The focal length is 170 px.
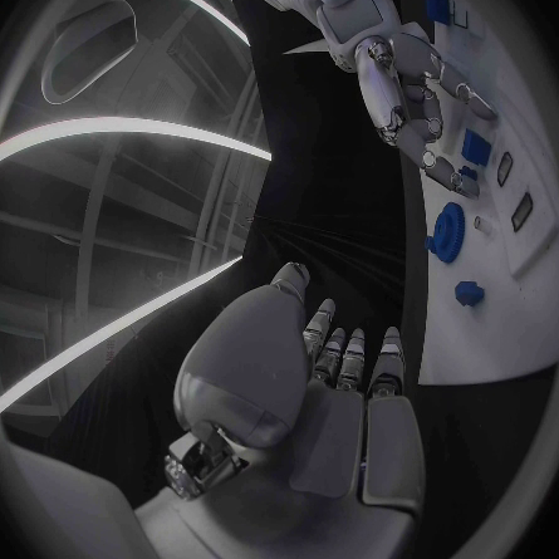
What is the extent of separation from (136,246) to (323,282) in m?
2.092

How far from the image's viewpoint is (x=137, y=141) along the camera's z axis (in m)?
1.290

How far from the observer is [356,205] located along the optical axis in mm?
1141

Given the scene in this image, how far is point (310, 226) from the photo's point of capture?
124.0 cm

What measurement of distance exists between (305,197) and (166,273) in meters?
1.926

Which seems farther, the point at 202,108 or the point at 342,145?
the point at 202,108

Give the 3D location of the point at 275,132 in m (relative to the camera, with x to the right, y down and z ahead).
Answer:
(-0.029, -1.104, 1.378)

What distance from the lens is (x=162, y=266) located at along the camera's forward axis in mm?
1957

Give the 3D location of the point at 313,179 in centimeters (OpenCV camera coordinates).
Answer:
(28.9, -67.7, 133.2)

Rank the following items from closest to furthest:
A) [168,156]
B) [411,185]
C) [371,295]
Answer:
1. [411,185]
2. [371,295]
3. [168,156]

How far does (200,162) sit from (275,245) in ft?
5.726

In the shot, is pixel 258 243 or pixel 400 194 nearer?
pixel 400 194

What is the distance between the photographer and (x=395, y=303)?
83.6 centimetres

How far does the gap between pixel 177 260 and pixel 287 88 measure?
6.911 feet

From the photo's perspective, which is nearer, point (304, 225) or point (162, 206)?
point (304, 225)

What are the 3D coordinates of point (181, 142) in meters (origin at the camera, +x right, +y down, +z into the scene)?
(-1.284, -1.441, 1.744)

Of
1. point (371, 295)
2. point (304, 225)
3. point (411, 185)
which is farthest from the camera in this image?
point (304, 225)

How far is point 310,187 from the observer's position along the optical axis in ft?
4.344

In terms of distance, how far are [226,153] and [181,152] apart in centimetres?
62.8

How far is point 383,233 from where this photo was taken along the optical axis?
1.022 m

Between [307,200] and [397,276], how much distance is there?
817mm

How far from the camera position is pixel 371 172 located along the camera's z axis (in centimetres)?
107.4

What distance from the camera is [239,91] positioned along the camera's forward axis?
6.811 feet
